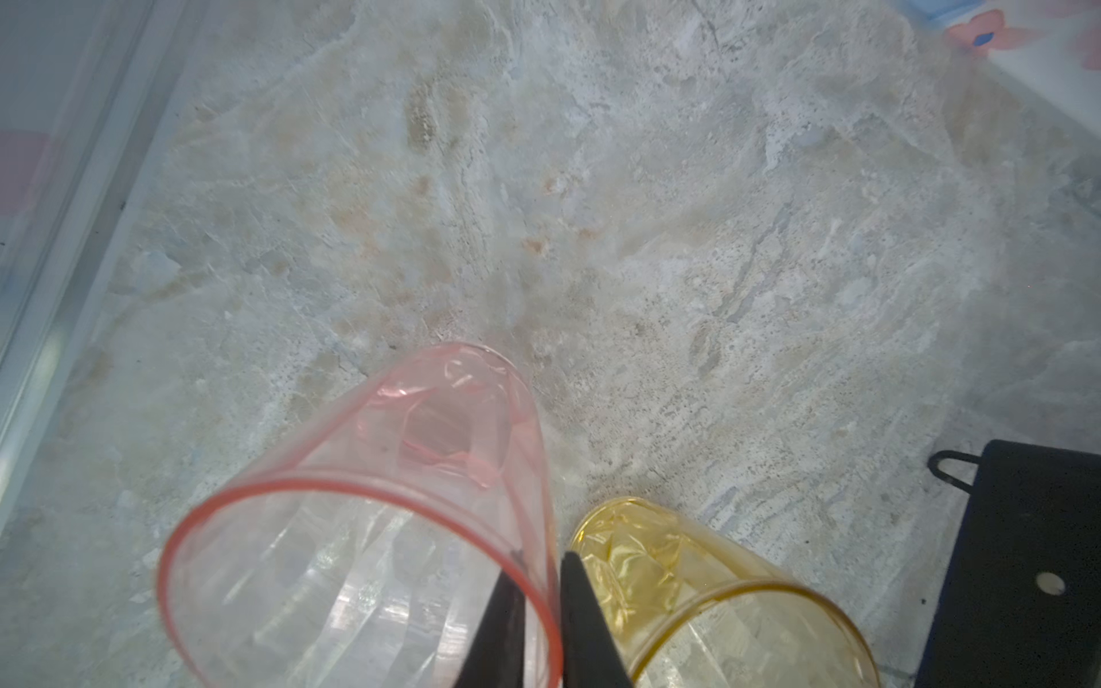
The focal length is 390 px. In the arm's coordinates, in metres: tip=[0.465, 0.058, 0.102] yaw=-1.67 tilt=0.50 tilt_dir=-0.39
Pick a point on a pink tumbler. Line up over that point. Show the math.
Pink tumbler: pixel (327, 577)
Spot straight below the gripper: (509, 472)
Gap right in the image: about -0.081 m
Gap up in the image: about -0.039 m
Image right, in the arm's axes = (cos(yaw), sin(yaw)) = (cos(-1.67), sin(-1.67)) = (-0.099, -0.995)
Image up, in the arm's axes = (-sin(yaw), cos(yaw)) = (0.995, -0.099)
Move = gap right * image right + gap up * image up = -0.081 * (-0.099, -0.995) + (-0.039) * (0.995, -0.099) = (-0.031, 0.084) m
New position = tip + move = (0.465, 0.058) + (-0.031, 0.084) = (0.434, 0.142) m
Distance to move = sqrt((-0.031)^2 + 0.084^2) = 0.090 m
Lined up to begin with (within 0.02 m)? 0.090 >= 0.02, so no
